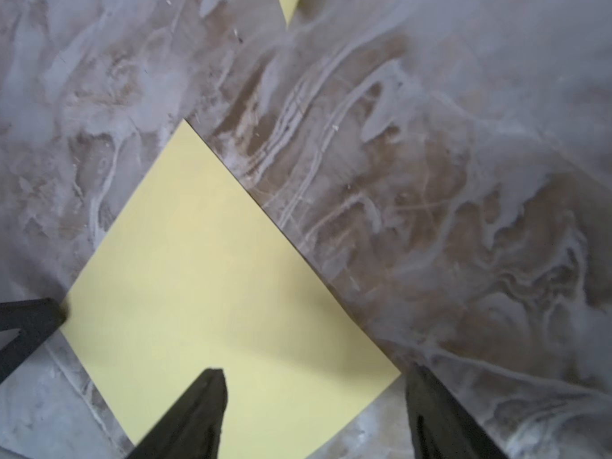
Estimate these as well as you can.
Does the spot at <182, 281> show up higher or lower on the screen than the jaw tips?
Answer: Higher
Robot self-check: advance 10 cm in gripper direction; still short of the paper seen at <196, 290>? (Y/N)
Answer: N
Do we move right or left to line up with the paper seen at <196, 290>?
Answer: Left
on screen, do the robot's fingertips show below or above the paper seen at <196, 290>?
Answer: Below
